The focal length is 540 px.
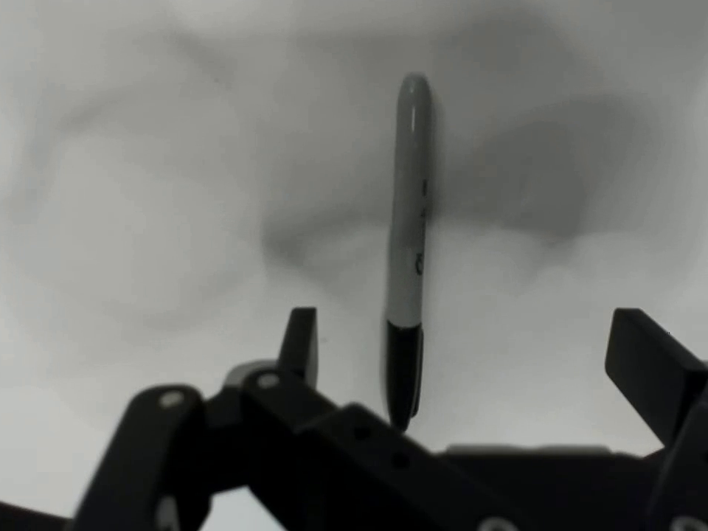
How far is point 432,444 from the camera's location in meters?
0.244

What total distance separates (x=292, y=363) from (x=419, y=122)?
0.097 metres

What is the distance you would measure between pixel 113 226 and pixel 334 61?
0.099 m

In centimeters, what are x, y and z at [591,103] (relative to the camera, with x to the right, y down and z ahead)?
(8.1, -5.5, 18.3)

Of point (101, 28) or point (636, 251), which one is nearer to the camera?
point (101, 28)

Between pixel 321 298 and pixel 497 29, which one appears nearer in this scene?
pixel 497 29

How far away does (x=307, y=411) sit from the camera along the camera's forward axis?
102mm

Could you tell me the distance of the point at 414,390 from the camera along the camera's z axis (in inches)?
8.84

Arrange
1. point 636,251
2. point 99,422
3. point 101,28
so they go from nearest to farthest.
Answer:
1. point 101,28
2. point 636,251
3. point 99,422

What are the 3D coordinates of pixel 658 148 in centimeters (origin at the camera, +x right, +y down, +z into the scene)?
(10.7, -4.1, 19.0)

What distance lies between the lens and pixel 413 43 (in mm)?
175

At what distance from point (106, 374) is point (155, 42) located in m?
0.132

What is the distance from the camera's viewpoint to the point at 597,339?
0.730ft

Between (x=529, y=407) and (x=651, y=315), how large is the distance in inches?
2.48

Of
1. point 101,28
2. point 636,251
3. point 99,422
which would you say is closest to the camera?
point 101,28

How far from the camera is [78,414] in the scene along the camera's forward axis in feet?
0.759

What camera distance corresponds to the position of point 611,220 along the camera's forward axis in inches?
7.91

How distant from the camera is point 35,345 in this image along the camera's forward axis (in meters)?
0.217

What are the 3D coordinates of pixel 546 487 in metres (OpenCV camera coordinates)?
(0.031, 0.036, 0.087)

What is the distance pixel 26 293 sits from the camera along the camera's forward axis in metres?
0.208

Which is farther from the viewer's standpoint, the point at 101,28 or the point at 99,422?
the point at 99,422

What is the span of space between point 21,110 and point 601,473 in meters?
0.197

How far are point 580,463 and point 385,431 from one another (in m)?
0.034
